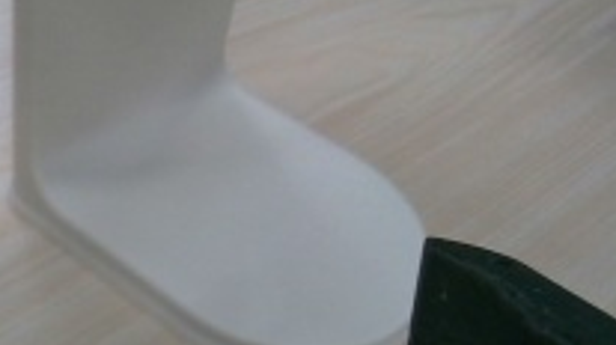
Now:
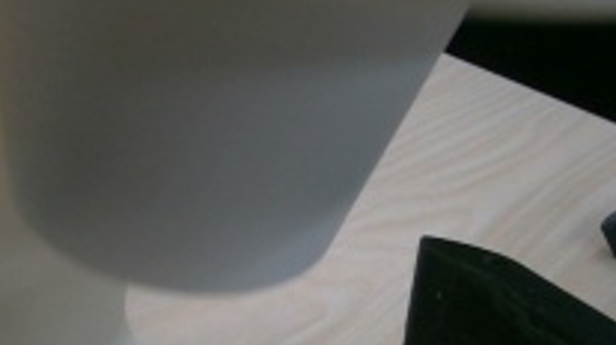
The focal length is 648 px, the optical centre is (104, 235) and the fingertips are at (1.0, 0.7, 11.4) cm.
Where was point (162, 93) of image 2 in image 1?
out of view
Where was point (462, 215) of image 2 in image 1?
[506, 10]
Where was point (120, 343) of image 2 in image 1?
[219, 78]
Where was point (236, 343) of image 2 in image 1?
[316, 91]
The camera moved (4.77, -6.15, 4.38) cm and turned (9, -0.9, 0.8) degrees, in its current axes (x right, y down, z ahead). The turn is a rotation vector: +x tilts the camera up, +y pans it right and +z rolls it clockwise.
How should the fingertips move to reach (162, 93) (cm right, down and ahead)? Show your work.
In image 1: out of view, so can't triangulate
Depth ≈ 8.4 cm
Right of the camera = (x - centre x) · depth / focal length = (162 - 104) · 8.4 / 648 = 0.8 cm
Down from the camera = (y - centre y) · depth / focal length = (93 - 235) · 8.4 / 648 = -1.8 cm
From the fingertips = (right, down, depth) - fingertips = (0.8, -1.8, 8.4) - (1.0, 0.7, 11.4) = (-0.2, -2.5, -3.0) cm
Between the fingers? no
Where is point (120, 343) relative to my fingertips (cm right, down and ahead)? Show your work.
In image 1: (219, 78)
Lens distortion: small
Corrected for the turn = (219, 78) rotated by (-9, 0.9, -0.8) degrees = (225, 181)
Parallax in y = 181 - 343 = -162 px
Pixels from centre = 181 - 235 = -54 px
Depth = (focal length · move down - pixels from centre · move ahead) / parallax = (648 · (-6.15) - (-54) · 4.38) / (-162) = (-3985.2 - (-236.52)) / (-162) = -3748.68 / (-162) = 23.1 cm
Right of the camera = (x - centre x) · depth / focal length = (120 - 104) · 23.1 / 648 = 0.6 cm
Down from the camera = (y - centre y) · depth / focal length = (343 - 235) · 23.1 / 648 = 3.9 cm
From the fingertips = (right, down, depth) - fingertips = (0.6, 3.9, 23.1) - (1.0, 0.7, 11.4) = (-0.4, 3.2, 11.7) cm
Between the fingers? no
